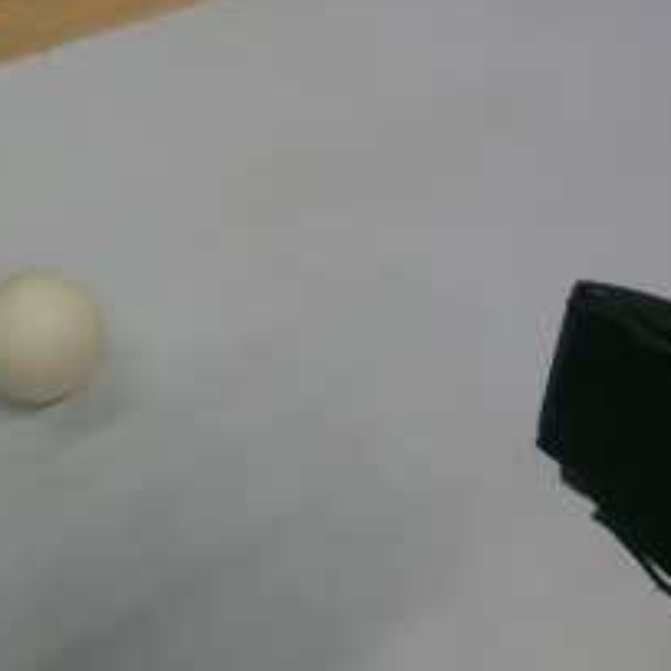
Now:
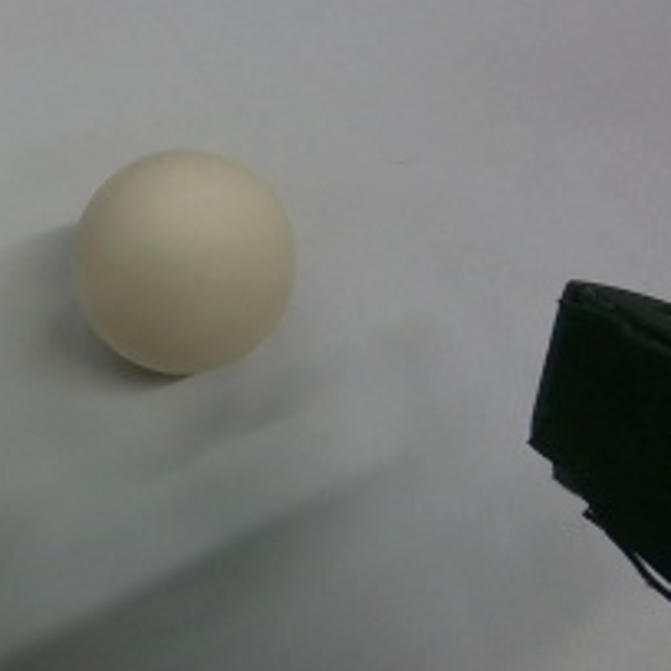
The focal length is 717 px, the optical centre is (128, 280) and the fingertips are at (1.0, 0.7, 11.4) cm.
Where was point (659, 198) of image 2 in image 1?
[374, 254]
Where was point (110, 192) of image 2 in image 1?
out of view
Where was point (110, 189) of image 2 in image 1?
out of view
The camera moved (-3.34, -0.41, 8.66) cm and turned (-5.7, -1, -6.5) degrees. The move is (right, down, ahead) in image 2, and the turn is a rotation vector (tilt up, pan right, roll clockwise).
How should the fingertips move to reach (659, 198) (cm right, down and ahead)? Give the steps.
Match in image 1: (374, 254)
Lens distortion: small
With the camera's turn undone = (374, 254) rotated by (5.7, 1, 6.5) degrees = (395, 211)
Disparity in x = 395 − 659 = -264 px
Pixels from centre = 395 − 128 = 267 px
Depth = (focal length × move right − pixels from centre × move ahead) ÷ disparity = (717 × (-3.34) − 267 × 8.66) ÷ (-264) = (-2394.78 − 2312.22) ÷ (-264) = -4707 ÷ (-264) = 17.8 cm
Right of the camera = (x − centre x) × depth ÷ focal length = (659 − 128) × 17.8 ÷ 717 = 13.2 cm
Down from the camera = (y − centre y) × depth ÷ focal length = (198 − 280) × 17.8 ÷ 717 = -2.0 cm
From the fingertips = (right, down, depth) − fingertips = (13.2, -2.0, 17.8) − (1.0, 0.7, 11.4) = (12.2, -2.7, 6.4) cm
Between the fingers? no
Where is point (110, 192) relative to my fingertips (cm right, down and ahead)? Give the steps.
Match in image 1: out of view, so can't triangulate
Estimated depth ≈ 12.0 cm
Right of the camera = (x − centre x) × depth ÷ focal length = (110 − 128) × 12.0 ÷ 717 = -0.3 cm
Down from the camera = (y − centre y) × depth ÷ focal length = (192 − 280) × 12.0 ÷ 717 = -1.5 cm
From the fingertips = (right, down, depth) − fingertips = (-0.3, -1.5, 12.0) − (1.0, 0.7, 11.4) = (-1.3, -2.2, 0.6) cm
Between the fingers? no
